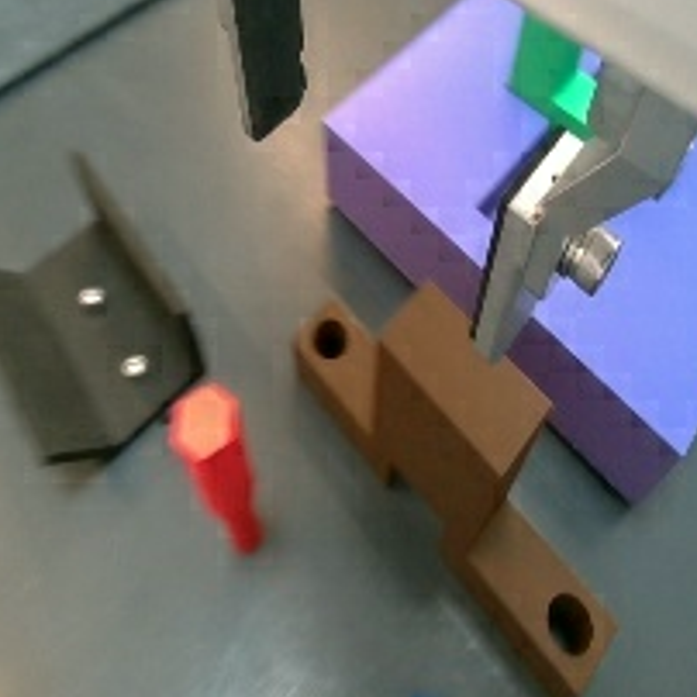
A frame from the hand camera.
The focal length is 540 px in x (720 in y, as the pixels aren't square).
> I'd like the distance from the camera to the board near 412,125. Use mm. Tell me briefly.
Estimated at 318 mm.
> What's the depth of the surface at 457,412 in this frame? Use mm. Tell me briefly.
It's roughly 192 mm from the lens.
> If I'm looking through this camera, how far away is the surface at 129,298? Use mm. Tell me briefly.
Maybe 327 mm.
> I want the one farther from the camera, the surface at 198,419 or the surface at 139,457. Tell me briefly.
It would be the surface at 139,457.
